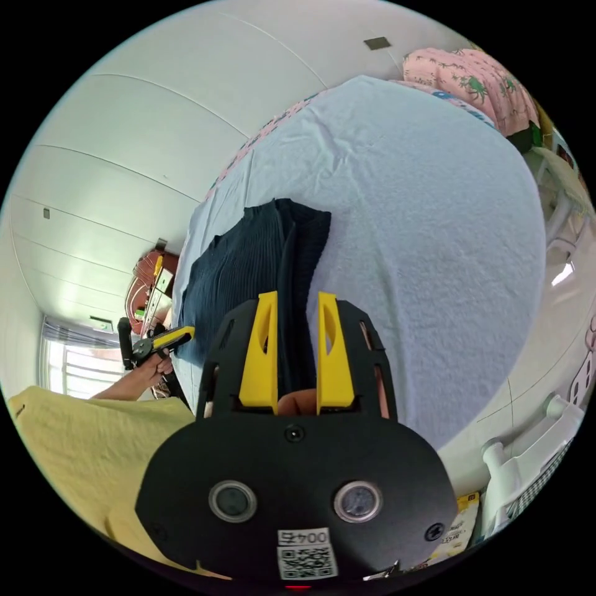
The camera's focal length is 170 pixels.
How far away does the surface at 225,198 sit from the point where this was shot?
66.7 cm.
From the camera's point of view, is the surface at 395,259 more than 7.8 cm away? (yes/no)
yes
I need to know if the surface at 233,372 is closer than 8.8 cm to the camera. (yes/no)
yes
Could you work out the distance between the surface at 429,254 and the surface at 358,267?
About 9.3 cm.
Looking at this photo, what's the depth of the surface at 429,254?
Looks like 16.4 cm.
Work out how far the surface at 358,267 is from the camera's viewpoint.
It's about 22.1 cm away.
